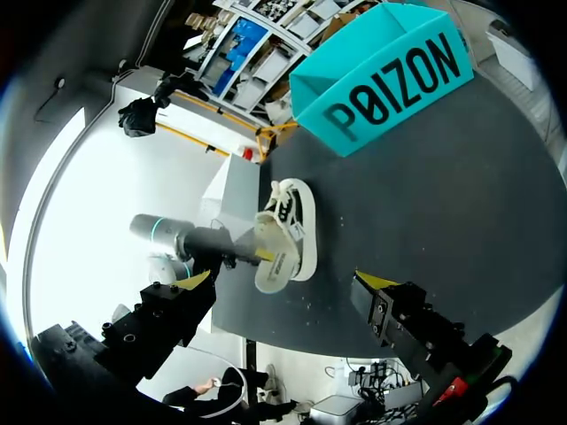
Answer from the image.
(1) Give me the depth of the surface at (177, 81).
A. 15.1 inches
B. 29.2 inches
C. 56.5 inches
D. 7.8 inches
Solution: C
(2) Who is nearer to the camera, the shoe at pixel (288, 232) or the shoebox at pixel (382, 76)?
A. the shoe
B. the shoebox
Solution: B
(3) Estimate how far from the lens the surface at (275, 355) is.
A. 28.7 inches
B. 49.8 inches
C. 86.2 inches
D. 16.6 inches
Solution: B
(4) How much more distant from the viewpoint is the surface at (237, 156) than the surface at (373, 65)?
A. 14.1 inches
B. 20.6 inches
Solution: B
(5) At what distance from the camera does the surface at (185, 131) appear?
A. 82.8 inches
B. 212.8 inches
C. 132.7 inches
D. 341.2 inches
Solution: A
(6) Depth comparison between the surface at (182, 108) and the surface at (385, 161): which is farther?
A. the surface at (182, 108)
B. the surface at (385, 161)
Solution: A
